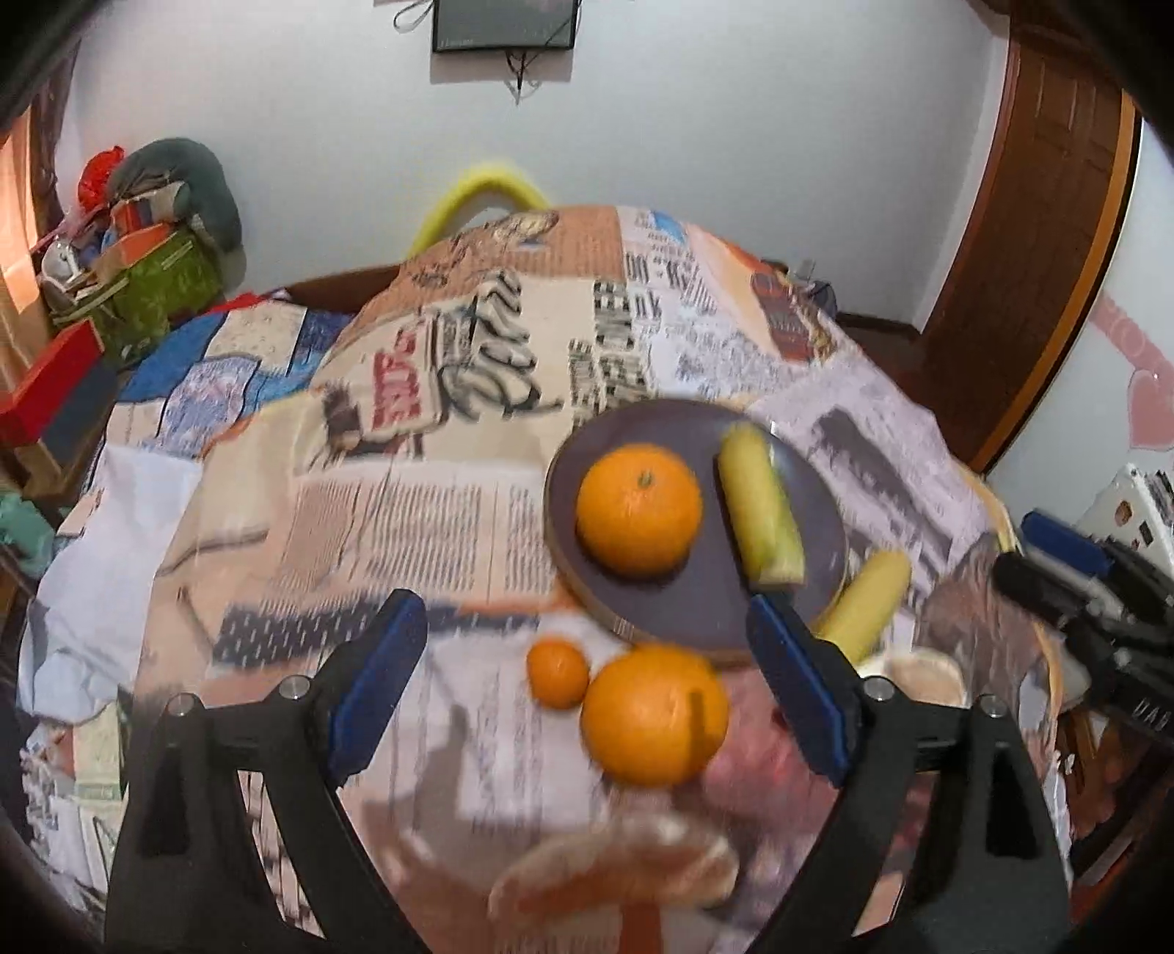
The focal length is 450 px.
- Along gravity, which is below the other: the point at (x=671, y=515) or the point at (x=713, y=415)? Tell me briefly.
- Of the point at (x=671, y=515) and the point at (x=713, y=415), the point at (x=713, y=415) is lower.
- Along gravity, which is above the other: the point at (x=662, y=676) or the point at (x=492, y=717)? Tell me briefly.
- The one that's higher is the point at (x=662, y=676).
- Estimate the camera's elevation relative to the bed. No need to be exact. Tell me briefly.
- The camera is 208 millimeters above the bed.
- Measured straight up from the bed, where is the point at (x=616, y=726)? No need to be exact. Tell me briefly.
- The point at (x=616, y=726) is 32 millimeters above the bed.
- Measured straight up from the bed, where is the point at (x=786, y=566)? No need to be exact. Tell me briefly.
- Measured up from the bed, the point at (x=786, y=566) is at 28 millimeters.
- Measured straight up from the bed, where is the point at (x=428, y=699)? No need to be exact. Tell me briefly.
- Relative to the bed, the height of the point at (x=428, y=699) is 0 millimeters.
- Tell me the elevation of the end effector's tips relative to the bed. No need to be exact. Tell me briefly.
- The tool tip's height over the bed is 90 millimeters.
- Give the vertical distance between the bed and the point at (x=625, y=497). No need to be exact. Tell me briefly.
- Relative to the bed, the height of the point at (x=625, y=497) is 46 millimeters.
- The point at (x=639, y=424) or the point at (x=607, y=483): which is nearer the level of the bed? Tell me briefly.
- The one that's lower is the point at (x=639, y=424).
